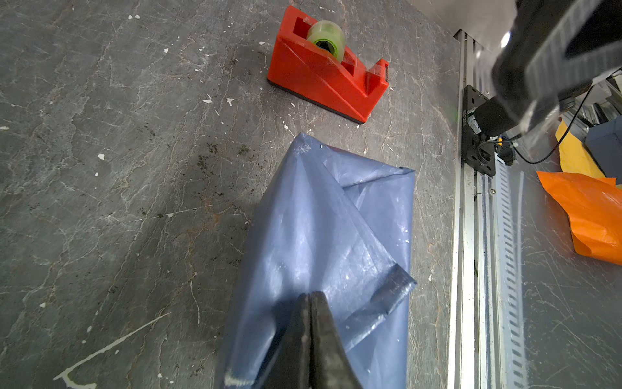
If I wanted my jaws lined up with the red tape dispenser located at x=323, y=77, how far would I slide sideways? right 0.017 m
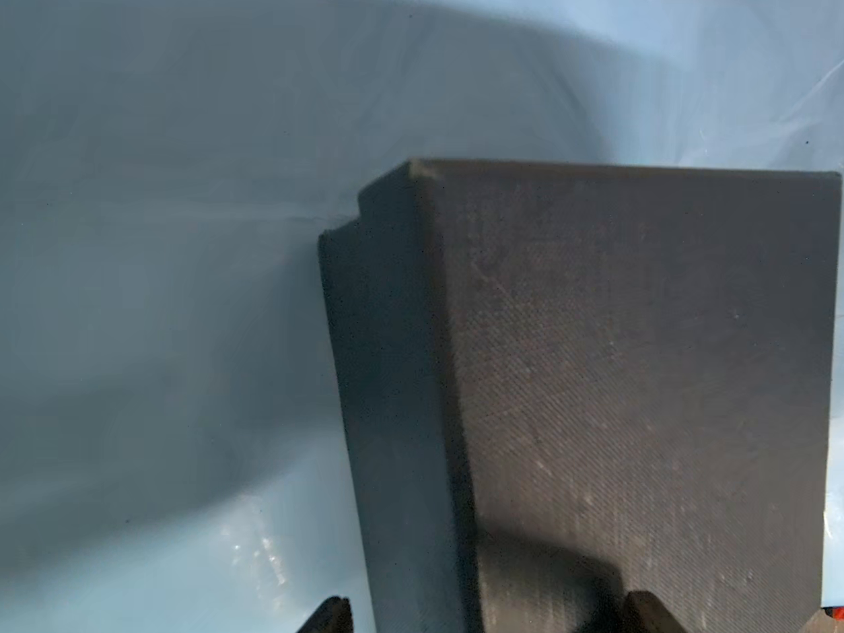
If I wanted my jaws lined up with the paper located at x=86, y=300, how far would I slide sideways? left 0.087 m
